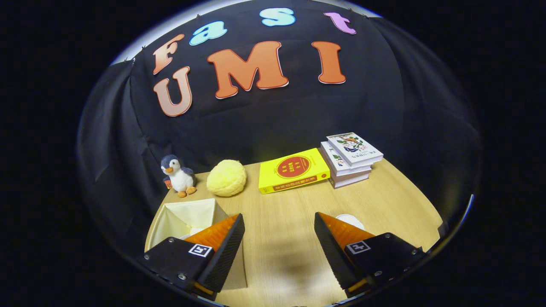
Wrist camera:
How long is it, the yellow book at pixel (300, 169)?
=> Approx. 10.2 in.
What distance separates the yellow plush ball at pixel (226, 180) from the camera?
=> Approx. 18.4 in.
